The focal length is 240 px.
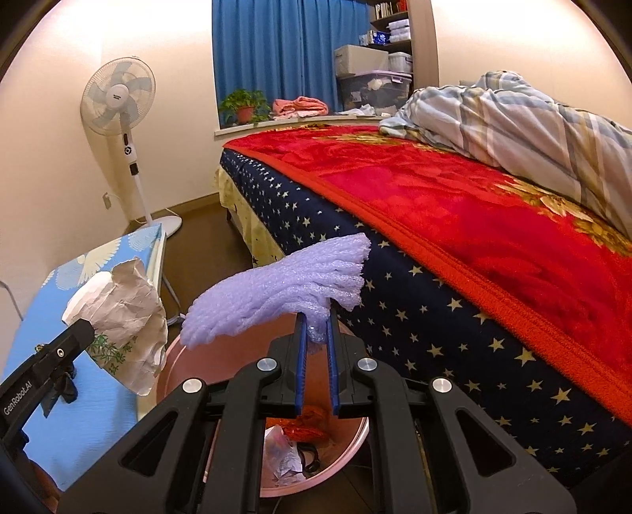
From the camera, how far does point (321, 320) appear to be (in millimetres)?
117

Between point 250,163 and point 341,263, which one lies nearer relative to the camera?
point 341,263

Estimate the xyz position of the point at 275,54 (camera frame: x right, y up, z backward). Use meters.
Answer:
(-0.378, 1.948, -1.669)

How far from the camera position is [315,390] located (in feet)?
1.209

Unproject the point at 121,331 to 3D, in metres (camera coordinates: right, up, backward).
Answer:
(-0.158, -0.059, -0.145)

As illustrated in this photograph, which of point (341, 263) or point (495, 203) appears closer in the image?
point (341, 263)

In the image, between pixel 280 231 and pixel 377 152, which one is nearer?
pixel 280 231

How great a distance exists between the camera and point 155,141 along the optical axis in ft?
3.824

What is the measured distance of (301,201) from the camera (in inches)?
12.31

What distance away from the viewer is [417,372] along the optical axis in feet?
0.567

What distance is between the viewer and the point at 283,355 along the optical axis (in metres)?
0.087

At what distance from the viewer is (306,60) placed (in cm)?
181.4

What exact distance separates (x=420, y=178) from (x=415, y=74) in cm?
242.5

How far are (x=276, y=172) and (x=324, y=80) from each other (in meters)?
2.307

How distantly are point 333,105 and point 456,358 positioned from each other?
2.653m

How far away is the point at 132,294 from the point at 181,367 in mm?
152

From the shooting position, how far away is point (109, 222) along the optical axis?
99.9cm
